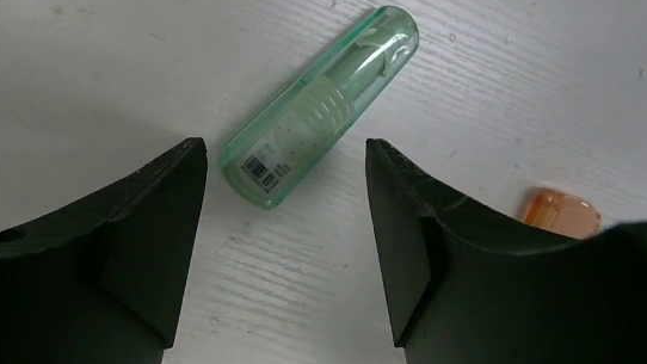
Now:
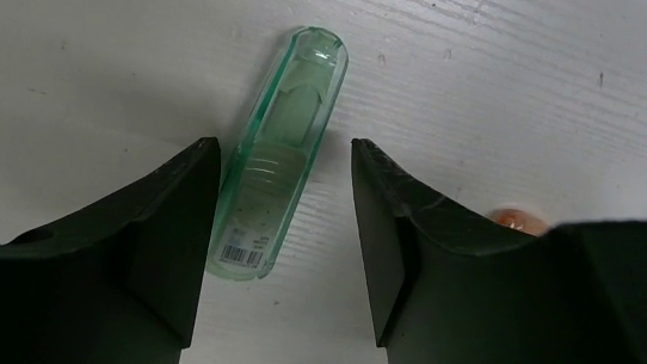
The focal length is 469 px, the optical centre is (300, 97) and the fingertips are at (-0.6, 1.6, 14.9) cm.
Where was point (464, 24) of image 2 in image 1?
[523, 14]
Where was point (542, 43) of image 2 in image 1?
[589, 37]
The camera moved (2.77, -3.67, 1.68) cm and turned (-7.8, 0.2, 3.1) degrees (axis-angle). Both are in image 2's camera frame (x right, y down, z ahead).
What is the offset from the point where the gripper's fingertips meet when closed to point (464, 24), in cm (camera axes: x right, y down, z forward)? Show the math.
Same point in image 1: (523, 14)
Lens distortion: small
Without the rotation = (523, 14) rotated by (7.8, -0.2, -3.1) degrees = (522, -66)
Shift in y = -66 - 24 = -90 px
Pixels from centre = -66 - 97 = -163 px
Depth = (focal length * move down - pixels from centre * move ahead) / shift = (469 * (-3.67) - (-163) * 1.68) / (-90) = (-1721.23 - (-273.84)) / (-90) = -1447.39 / (-90) = 16.1 cm
Right of the camera = (x - centre x) * depth / focal length = (464 - 300) * 16.1 / 469 = 5.6 cm
Down from the camera = (y - centre y) * depth / focal length = (24 - 97) * 16.1 / 469 = -2.5 cm
From the fingertips = (right, down, depth) - fingertips = (5.6, -2.5, 16.1) - (-0.6, 1.6, 14.9) = (6.2, -4.1, 1.2) cm
Would the fingertips close on that exact spot? no
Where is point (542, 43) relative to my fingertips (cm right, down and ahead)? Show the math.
Same point in image 1: (589, 37)
Lens distortion: small
Without the rotation = (589, 37) rotated by (7.8, -0.2, -3.1) degrees = (590, -45)
Shift in y = -45 - 43 = -88 px
Pixels from centre = -45 - 97 = -142 px
Depth = (focal length * move down - pixels from centre * move ahead) / shift = (469 * (-3.67) - (-142) * 1.68) / (-88) = (-1721.23 - (-238.56)) / (-88) = -1482.67 / (-88) = 16.8 cm
Right of the camera = (x - centre x) * depth / focal length = (542 - 300) * 16.8 / 469 = 8.7 cm
Down from the camera = (y - centre y) * depth / focal length = (43 - 97) * 16.8 / 469 = -1.9 cm
From the fingertips = (right, down, depth) - fingertips = (8.7, -1.9, 16.8) - (-0.6, 1.6, 14.9) = (9.3, -3.5, 1.9) cm
Would the fingertips close on that exact spot? no
